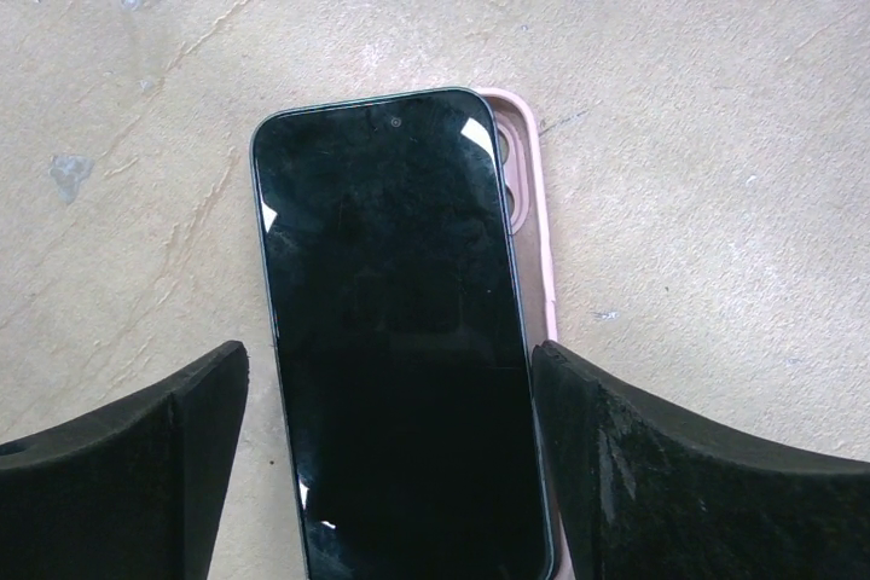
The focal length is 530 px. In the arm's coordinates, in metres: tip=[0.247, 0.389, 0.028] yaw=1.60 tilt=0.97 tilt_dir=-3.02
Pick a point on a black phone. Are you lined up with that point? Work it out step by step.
Black phone: pixel (402, 357)
Spot straight below the gripper: (395, 351)
Error right in the image ≈ 0.003 m
Error up in the image ≈ -0.002 m
Image right, in the arm's axes = (cos(yaw), sin(yaw)) = (cos(1.60), sin(1.60)) = (-0.029, 1.000)
Image up, in the arm's axes = (-sin(yaw), cos(yaw)) = (-1.000, -0.029)
Move = error right · image right + error up · image up = 0.003 · (-0.029, 1.000) + (-0.002) · (-1.000, -0.029) = (0.002, 0.003) m
Goal = tip + move = (0.247, 0.389) + (0.002, 0.003) = (0.249, 0.392) m
Length of the move = √(0.002² + 0.003²) = 0.004 m
Lined up (within 0.02 m)? 0.004 < 0.02, so yes
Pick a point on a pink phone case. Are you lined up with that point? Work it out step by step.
Pink phone case: pixel (512, 114)
Spot straight below the gripper: (395, 351)
Error right in the image ≈ 0.037 m
Error up in the image ≈ 0.074 m
Image right, in the arm's axes = (cos(yaw), sin(yaw)) = (cos(1.60), sin(1.60)) = (-0.029, 1.000)
Image up, in the arm's axes = (-sin(yaw), cos(yaw)) = (-1.000, -0.029)
Move = error right · image right + error up · image up = 0.037 · (-0.029, 1.000) + 0.074 · (-1.000, -0.029) = (-0.075, 0.035) m
Goal = tip + move = (0.247, 0.389) + (-0.075, 0.035) = (0.172, 0.424) m
Length of the move = √((-0.075)² + 0.035²) = 0.083 m
Lined up (within 0.02 m)? 0.083 ≥ 0.02, so no
